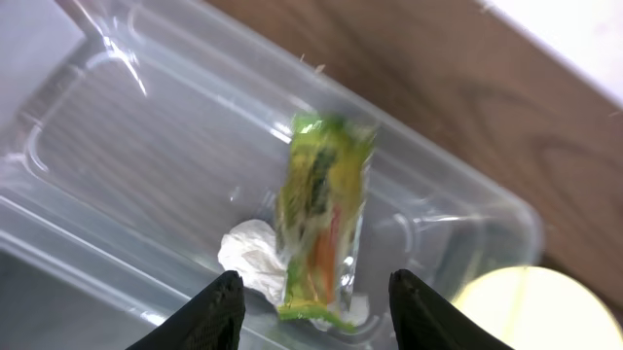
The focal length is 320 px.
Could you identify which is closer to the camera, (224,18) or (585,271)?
(224,18)

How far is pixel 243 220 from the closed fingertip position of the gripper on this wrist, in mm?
152

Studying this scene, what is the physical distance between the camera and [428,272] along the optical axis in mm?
255

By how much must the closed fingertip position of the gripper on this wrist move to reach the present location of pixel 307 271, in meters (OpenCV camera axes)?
(-0.003, 0.020, 0.082)

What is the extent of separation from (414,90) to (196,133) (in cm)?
19.2

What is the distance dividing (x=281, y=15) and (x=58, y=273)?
261 mm

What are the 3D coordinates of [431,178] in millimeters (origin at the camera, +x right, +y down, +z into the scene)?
(101, 2, 272)

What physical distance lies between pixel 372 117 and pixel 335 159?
0.119 meters

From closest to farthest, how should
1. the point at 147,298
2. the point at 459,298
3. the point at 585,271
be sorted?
1. the point at 147,298
2. the point at 459,298
3. the point at 585,271

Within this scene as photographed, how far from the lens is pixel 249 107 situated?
255mm

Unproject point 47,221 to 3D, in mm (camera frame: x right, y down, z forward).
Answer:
(-184, 31, 215)

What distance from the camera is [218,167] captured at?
242 millimetres

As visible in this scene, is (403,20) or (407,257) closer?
(407,257)

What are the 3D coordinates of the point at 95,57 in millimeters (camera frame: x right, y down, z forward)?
(-166, -90, 238)

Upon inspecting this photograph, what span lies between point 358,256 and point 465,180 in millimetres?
119

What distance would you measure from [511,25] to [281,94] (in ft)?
0.819

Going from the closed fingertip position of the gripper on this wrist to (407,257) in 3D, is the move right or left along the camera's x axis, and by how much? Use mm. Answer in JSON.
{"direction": "right", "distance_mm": 76}

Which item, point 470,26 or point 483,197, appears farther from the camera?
point 470,26

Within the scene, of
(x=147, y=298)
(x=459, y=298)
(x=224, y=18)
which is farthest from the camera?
(x=224, y=18)

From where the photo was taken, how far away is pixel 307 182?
17.5 cm

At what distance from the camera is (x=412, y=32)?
0.295 meters

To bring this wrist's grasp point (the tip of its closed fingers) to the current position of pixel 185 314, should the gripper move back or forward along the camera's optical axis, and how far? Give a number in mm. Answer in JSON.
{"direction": "back", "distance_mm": 29}

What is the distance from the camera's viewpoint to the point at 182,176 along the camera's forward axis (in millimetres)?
236

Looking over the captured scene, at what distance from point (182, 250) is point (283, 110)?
0.132 m

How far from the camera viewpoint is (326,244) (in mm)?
174

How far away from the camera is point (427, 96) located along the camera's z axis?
0.287 meters

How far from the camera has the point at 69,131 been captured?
0.743 feet
